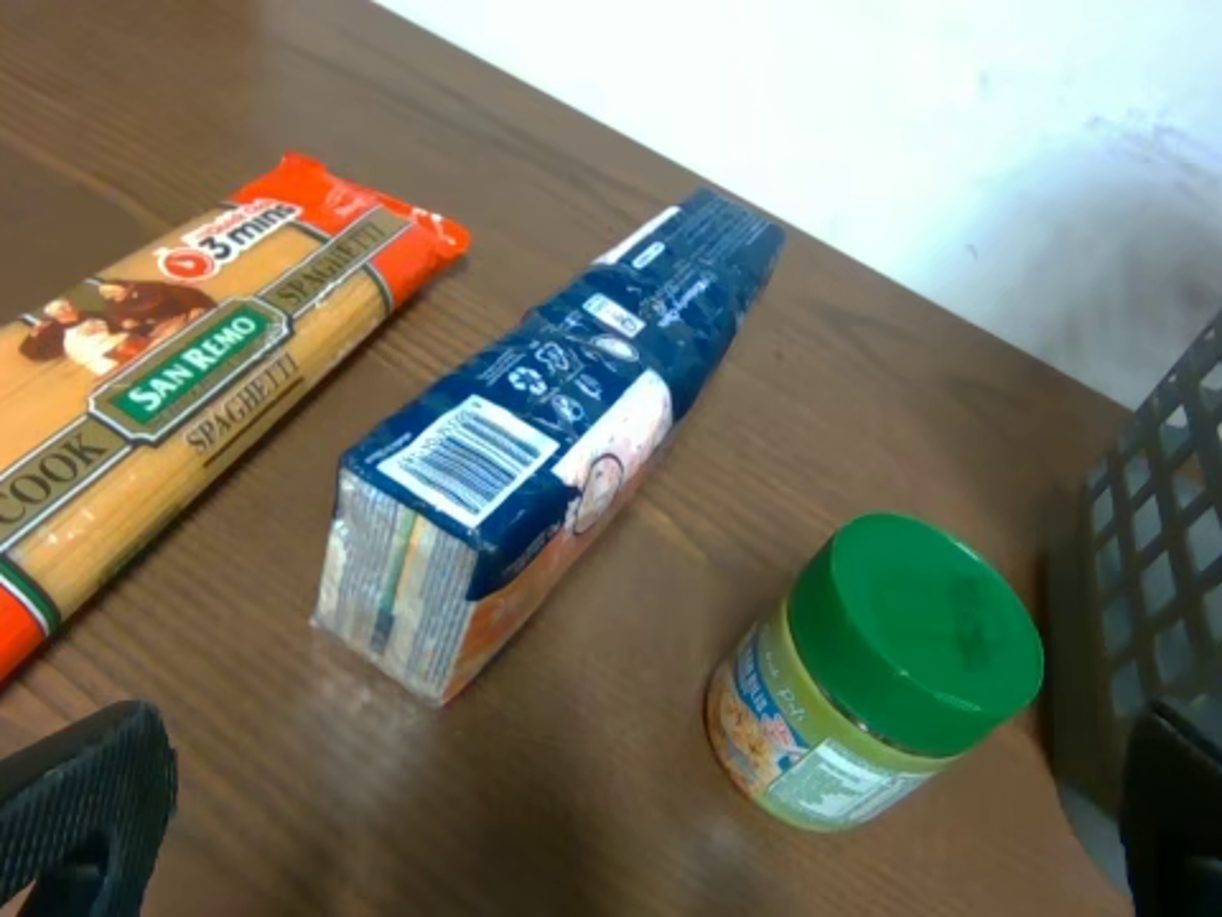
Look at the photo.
width (the green-lidded jar)	59 mm
